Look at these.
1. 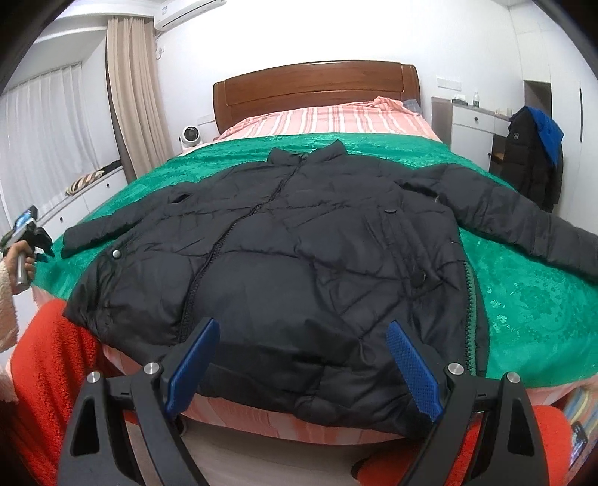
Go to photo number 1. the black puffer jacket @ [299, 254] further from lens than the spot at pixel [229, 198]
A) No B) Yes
A)
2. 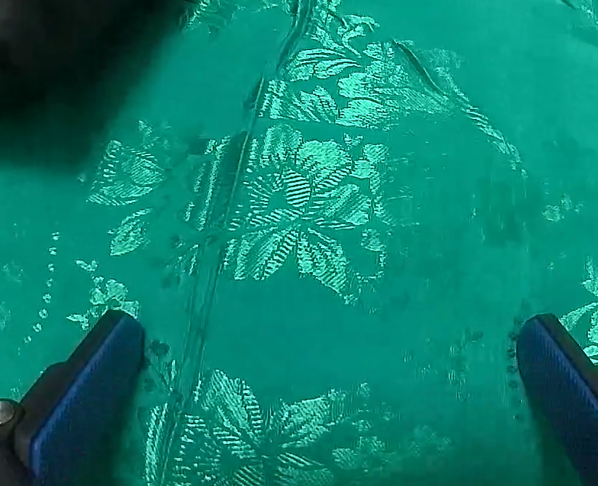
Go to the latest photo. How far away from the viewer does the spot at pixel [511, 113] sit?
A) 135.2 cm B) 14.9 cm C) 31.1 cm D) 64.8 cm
B)
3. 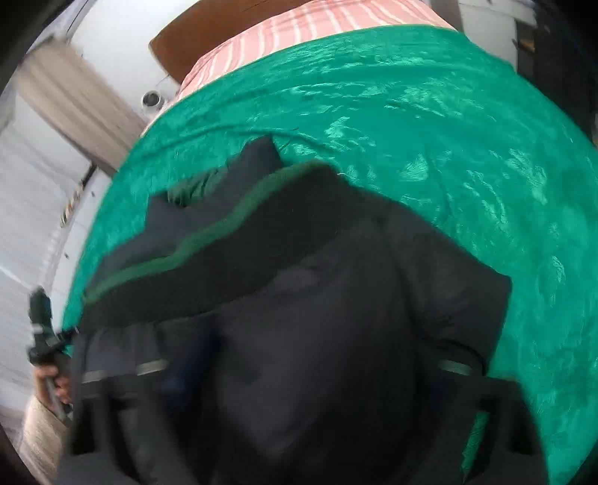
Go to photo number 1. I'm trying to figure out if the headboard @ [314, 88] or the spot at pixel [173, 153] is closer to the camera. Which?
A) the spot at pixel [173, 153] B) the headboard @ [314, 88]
B)
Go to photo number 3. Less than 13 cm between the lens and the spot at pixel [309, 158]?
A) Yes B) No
B)
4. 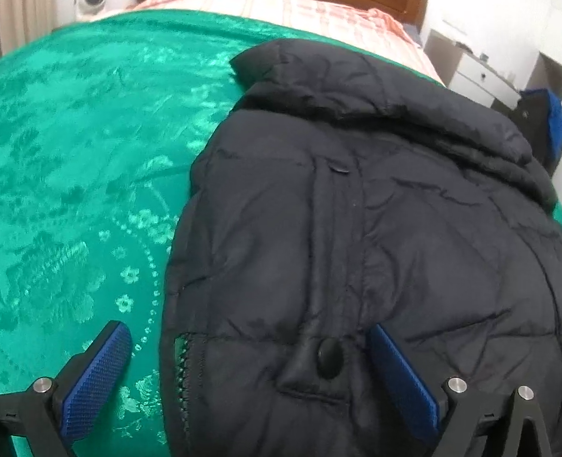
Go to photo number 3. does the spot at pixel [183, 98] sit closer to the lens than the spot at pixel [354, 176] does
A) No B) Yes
A)
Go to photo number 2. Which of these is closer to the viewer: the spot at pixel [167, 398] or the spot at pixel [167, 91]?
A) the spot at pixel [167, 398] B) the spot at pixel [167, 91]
A)
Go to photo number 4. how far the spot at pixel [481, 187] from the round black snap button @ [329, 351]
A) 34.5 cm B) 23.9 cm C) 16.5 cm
B)
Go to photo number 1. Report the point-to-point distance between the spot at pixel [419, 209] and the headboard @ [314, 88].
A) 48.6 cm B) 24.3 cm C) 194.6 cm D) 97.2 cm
C)
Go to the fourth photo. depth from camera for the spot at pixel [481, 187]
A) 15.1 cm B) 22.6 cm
B)
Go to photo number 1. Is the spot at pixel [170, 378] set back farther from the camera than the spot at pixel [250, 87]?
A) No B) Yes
A)
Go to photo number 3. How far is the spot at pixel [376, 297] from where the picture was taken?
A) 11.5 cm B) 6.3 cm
A)
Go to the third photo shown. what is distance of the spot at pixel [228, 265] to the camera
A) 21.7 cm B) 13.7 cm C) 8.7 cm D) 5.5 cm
B)
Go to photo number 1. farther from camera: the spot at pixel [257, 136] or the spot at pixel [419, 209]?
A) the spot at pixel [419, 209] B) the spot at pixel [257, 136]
B)
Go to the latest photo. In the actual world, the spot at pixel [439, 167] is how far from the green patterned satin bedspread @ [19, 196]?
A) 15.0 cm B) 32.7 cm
B)
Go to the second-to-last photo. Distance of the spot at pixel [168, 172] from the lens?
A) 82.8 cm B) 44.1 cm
B)
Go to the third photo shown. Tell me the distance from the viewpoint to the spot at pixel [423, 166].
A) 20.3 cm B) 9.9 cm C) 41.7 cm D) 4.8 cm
A)
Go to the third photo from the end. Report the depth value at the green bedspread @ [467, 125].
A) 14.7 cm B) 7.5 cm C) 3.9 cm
A)
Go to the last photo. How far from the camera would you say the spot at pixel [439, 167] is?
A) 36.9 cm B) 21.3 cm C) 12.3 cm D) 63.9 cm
B)
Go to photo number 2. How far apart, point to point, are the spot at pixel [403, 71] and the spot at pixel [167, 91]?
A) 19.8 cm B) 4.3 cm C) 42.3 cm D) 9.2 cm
D)
